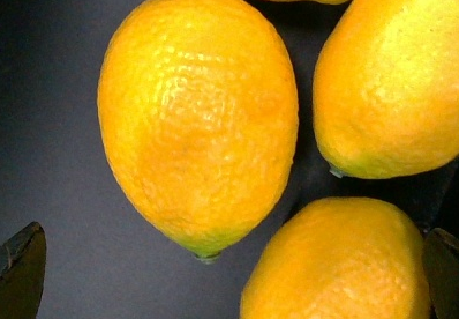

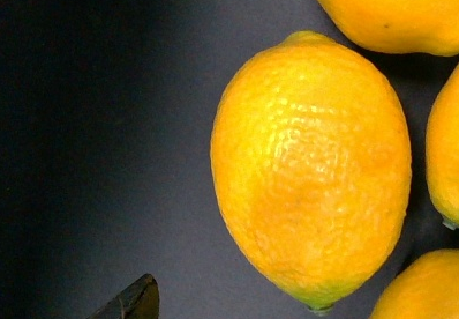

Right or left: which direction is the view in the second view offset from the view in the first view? left
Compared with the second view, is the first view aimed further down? yes
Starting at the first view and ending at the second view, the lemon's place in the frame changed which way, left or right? right
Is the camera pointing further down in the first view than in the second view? yes
